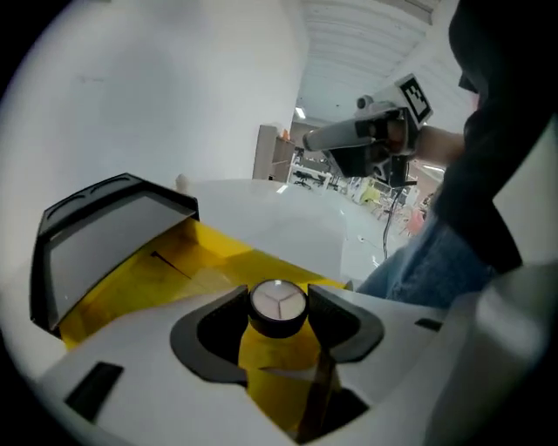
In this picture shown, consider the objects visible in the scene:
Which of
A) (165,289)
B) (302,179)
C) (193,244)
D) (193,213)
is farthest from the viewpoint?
(302,179)

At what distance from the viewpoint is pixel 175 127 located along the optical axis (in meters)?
0.319

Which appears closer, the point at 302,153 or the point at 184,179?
the point at 184,179

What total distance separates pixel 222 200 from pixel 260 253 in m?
0.247

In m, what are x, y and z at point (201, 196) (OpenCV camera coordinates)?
(-0.209, -0.069, 0.331)

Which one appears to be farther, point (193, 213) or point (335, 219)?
point (335, 219)

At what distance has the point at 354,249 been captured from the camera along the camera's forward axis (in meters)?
1.977

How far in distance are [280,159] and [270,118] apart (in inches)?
14.76

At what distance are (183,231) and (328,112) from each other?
203.12 inches

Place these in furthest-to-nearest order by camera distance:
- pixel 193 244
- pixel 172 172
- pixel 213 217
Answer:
pixel 172 172 → pixel 213 217 → pixel 193 244

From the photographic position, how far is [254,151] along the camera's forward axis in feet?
3.023

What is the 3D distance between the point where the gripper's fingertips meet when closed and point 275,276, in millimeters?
46

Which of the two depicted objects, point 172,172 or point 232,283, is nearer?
point 232,283

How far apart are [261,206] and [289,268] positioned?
24.6 centimetres

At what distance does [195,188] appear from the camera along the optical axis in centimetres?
36.5

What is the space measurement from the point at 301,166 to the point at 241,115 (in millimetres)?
3319

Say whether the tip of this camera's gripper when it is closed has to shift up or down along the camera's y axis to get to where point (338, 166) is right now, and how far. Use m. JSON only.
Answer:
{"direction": "up", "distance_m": 0.138}

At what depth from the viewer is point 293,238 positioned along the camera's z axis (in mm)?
268

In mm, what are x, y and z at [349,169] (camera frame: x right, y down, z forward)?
(113, -82, 185)

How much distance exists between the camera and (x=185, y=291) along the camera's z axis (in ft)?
0.402

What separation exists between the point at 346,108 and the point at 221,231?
4.559 meters

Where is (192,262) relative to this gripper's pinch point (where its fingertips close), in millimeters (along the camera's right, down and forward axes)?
(-123, 2, 45)

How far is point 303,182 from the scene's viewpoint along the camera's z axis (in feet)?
12.859

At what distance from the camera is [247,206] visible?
34.3 cm

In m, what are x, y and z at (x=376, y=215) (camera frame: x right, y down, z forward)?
(2.890, -0.174, 3.337)

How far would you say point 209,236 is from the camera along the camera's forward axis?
0.164m

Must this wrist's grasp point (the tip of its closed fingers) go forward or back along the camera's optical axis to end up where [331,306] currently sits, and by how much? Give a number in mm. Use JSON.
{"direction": "back", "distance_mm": 34}
